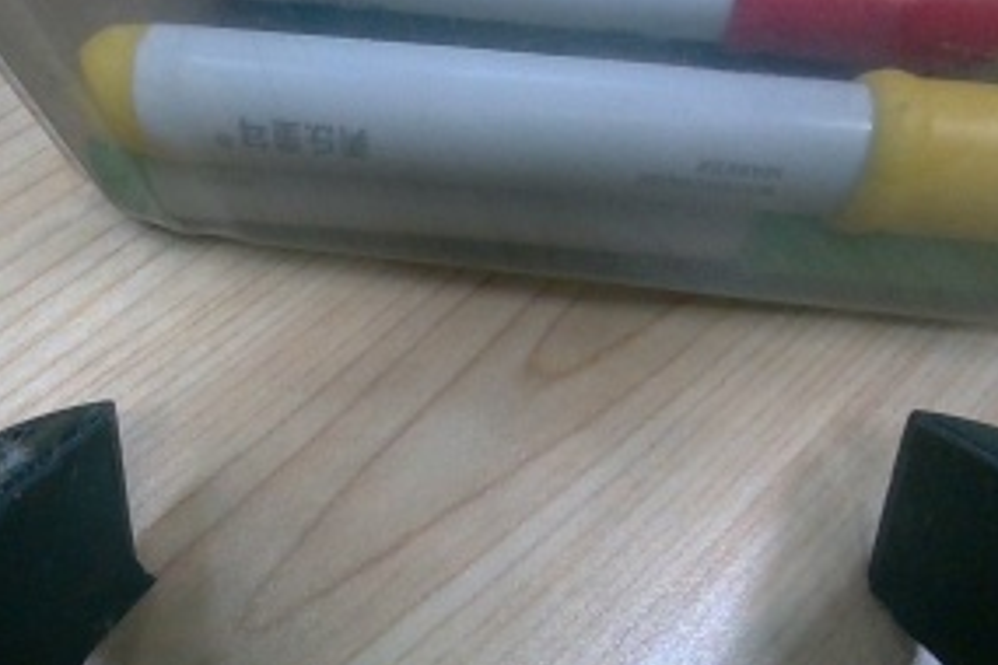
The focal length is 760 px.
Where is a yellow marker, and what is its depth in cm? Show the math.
Pixel: (901, 155)
Endpoints: (623, 195), (634, 66)
Size in the image = √((634 − 623)² + (195 − 66)²) = 129 px
Physical size ≈ 1.4 cm
Distance = focal length × physical size ÷ size in the image = 760 × 1.4 ÷ 129 = 8.2 cm
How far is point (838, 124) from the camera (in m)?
0.081
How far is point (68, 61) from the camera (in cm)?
8.9
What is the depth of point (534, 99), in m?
0.084
